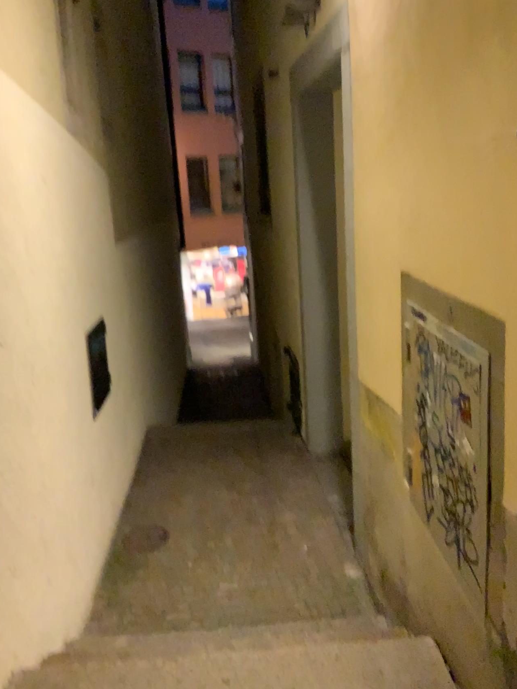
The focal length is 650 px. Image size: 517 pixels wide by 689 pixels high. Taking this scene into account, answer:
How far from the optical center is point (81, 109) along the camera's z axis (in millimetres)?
3716

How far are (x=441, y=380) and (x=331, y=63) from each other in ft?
8.17

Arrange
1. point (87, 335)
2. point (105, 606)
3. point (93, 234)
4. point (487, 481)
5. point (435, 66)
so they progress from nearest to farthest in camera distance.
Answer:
point (487, 481)
point (435, 66)
point (105, 606)
point (87, 335)
point (93, 234)

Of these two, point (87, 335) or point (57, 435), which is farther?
point (87, 335)

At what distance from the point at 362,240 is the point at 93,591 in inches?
87.8

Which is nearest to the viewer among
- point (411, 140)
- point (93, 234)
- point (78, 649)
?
point (411, 140)

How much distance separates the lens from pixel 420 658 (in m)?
2.11

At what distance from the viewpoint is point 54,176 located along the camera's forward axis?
10.1ft

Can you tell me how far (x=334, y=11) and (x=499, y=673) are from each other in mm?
2952

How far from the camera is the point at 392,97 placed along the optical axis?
2.19m

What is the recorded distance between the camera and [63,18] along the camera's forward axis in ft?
11.2

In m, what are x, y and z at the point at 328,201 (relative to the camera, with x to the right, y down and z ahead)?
(0.49, -1.00, 4.50)

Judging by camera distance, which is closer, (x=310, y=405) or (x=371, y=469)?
(x=371, y=469)

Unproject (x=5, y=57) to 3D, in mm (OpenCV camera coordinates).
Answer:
(-936, -1061, 2375)

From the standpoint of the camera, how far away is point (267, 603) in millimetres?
3232

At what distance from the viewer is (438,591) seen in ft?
6.85

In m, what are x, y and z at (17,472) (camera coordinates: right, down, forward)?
(-0.85, 0.45, 2.30)

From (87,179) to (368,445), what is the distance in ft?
7.37

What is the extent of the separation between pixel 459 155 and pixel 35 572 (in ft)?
6.78

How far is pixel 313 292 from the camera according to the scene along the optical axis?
181 inches

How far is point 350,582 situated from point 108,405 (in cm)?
188

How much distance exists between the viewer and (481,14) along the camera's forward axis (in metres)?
1.46

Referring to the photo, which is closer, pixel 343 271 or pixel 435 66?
pixel 435 66
